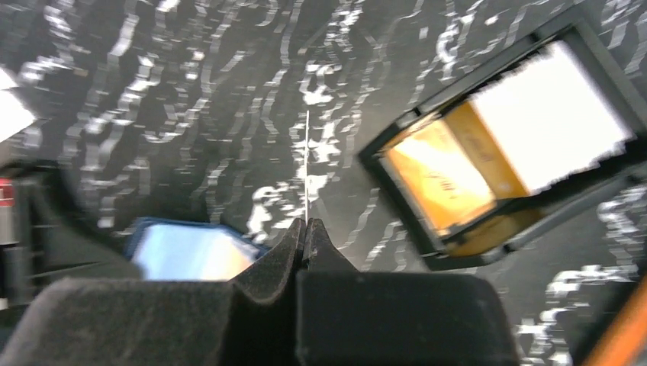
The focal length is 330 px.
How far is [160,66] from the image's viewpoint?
0.356m

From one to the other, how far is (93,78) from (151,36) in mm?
86

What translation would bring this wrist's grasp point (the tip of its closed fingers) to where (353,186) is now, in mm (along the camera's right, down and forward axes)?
(37, -18, 173)

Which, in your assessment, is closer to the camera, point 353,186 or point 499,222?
point 499,222

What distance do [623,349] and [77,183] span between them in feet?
1.834

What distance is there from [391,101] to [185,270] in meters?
0.254

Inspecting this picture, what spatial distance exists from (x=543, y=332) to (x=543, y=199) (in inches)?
5.38

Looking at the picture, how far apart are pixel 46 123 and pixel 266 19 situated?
0.290m

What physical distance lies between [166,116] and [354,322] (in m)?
0.379

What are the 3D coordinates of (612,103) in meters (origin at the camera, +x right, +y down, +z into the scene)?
(0.201, -0.058, 0.228)

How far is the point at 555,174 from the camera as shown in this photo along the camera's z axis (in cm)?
23.9

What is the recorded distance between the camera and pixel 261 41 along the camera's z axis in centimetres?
33.4

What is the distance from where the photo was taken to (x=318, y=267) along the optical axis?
0.287ft

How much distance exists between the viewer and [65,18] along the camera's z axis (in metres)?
0.376

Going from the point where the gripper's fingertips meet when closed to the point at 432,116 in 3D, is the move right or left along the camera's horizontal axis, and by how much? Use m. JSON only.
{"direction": "right", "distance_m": 0.090}

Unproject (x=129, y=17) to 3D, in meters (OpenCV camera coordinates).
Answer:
(-0.215, -0.186, 0.361)

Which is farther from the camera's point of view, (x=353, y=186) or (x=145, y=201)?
(x=145, y=201)

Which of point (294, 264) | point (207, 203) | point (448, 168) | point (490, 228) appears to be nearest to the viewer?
point (294, 264)

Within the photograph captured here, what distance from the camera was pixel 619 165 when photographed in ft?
0.731

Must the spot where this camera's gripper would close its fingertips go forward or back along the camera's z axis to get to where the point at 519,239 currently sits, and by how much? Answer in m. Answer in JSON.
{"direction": "forward", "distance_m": 0.074}

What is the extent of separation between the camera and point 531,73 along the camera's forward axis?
0.783ft

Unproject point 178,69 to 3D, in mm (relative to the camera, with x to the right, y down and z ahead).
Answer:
(-155, -126, 352)

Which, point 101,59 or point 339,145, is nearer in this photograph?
point 339,145

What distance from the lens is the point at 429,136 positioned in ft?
0.981

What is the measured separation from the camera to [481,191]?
0.965 ft

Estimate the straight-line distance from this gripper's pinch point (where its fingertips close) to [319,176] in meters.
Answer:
0.181

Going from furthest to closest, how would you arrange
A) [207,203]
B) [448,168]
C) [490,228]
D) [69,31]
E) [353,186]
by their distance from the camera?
1. [69,31]
2. [207,203]
3. [353,186]
4. [448,168]
5. [490,228]
